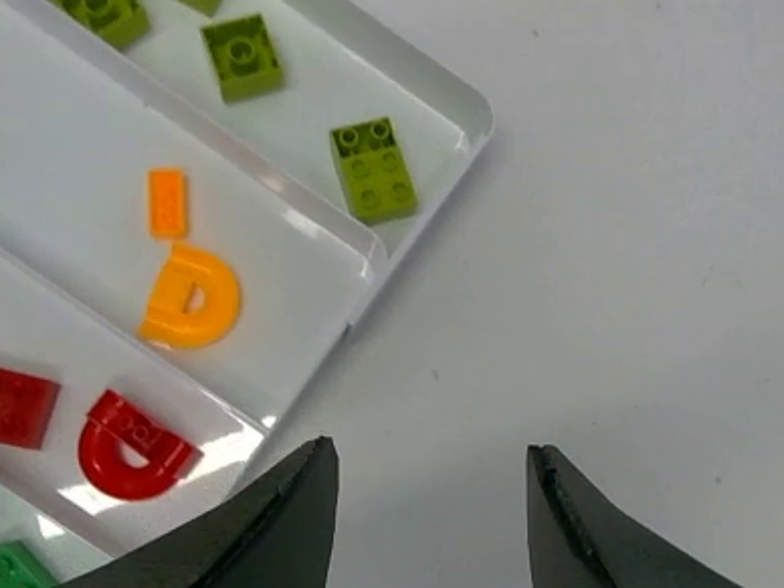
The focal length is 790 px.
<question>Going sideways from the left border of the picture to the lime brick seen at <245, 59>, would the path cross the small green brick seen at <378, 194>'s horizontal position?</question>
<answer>No</answer>
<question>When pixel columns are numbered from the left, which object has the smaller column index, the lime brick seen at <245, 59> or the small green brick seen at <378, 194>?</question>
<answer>The lime brick</answer>
